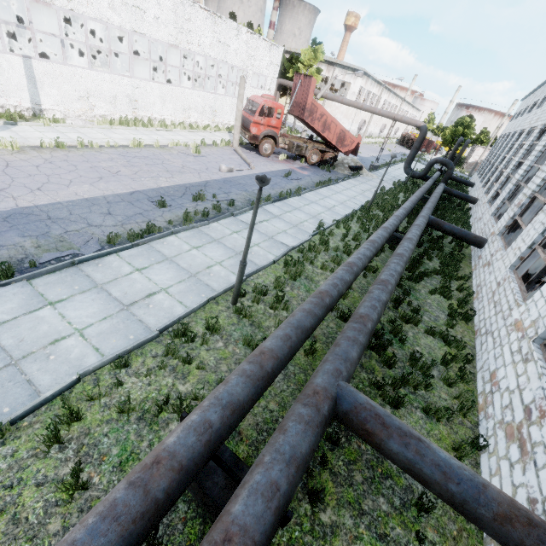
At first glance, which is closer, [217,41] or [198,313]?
[198,313]

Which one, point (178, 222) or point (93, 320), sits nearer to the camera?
point (93, 320)

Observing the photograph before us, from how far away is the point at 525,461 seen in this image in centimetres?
438

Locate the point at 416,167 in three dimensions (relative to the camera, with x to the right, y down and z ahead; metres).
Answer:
(21.42, -15.70, 40.69)

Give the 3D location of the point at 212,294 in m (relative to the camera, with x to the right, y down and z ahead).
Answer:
(-1.54, 0.56, 7.01)

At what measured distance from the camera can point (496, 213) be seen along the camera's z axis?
1595 cm

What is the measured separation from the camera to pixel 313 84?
19.3m

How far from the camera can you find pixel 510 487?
436cm

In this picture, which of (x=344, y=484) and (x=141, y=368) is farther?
(x=141, y=368)

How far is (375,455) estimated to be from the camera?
16.1ft

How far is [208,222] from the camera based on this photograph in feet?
33.1

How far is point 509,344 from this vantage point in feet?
21.9

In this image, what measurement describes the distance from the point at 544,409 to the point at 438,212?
19.8 m

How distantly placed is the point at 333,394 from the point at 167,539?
2.80m

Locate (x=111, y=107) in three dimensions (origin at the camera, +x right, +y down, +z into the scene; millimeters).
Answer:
(-10770, -10998, 18188)

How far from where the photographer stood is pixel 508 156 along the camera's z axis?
2173 centimetres

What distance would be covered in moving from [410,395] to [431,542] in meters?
2.57

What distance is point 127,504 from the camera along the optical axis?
2.62 m

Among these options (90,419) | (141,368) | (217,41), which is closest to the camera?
(90,419)

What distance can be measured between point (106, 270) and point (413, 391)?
8.01 m

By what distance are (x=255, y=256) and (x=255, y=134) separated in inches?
568

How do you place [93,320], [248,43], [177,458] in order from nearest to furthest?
[177,458], [93,320], [248,43]

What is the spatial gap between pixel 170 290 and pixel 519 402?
25.7 ft
